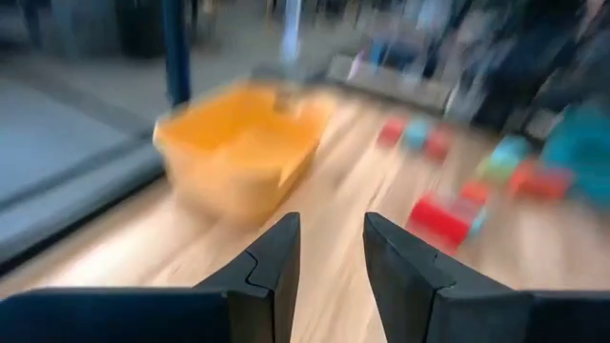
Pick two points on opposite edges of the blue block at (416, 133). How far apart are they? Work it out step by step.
Actual size ~ 3.8 cm
Edges: (405, 130), (426, 137)
Size in pixels = sqrt((426 - 405)**2 + (137 - 130)**2) = 22 px
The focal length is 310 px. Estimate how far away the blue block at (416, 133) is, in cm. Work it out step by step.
Depth = focal length * actual size / size in pixels = 310 * 3.8 / 22 = 53.5 cm
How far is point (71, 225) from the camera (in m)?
0.30
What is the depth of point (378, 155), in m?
0.48
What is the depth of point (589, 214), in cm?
42.2
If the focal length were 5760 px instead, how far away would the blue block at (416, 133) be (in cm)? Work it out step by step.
Depth = focal length * actual size / size in pixels = 5760 * 3.8 / 22 = 994.9 cm
